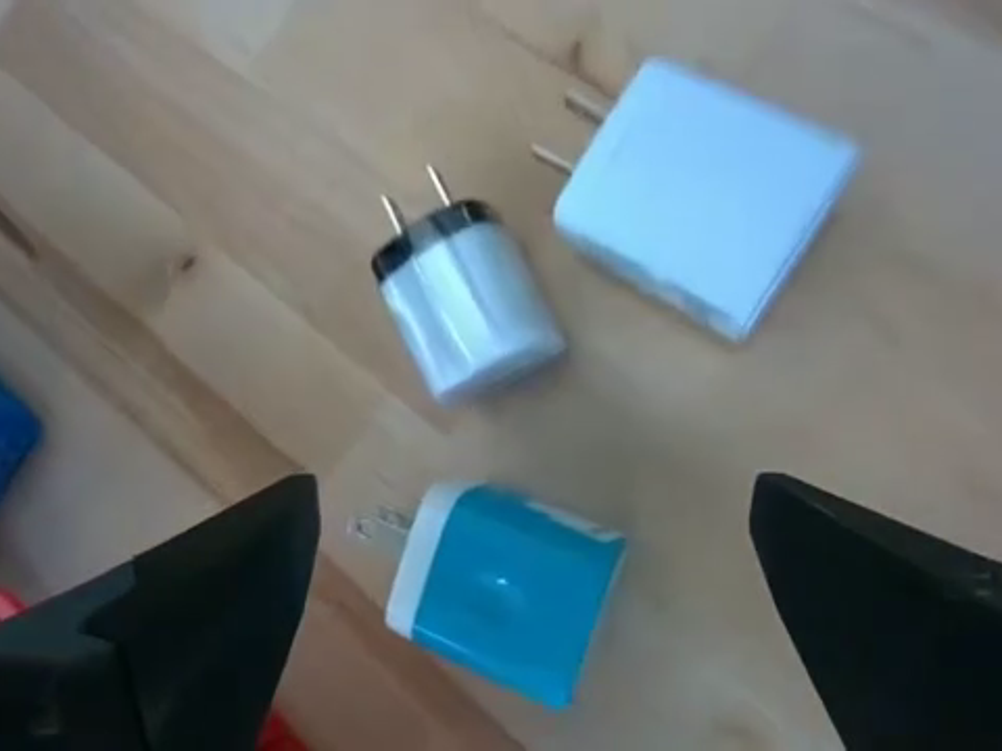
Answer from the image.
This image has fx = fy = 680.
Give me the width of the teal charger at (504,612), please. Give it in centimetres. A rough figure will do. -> Just about 4 cm.
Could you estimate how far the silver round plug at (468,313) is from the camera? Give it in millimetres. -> The silver round plug at (468,313) sits about 131 mm away.
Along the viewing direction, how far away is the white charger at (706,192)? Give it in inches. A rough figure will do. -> Looks like 5 in.
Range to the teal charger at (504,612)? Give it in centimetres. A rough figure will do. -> About 12 cm.
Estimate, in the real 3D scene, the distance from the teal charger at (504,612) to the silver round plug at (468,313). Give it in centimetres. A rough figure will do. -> Best guess: 6 cm.
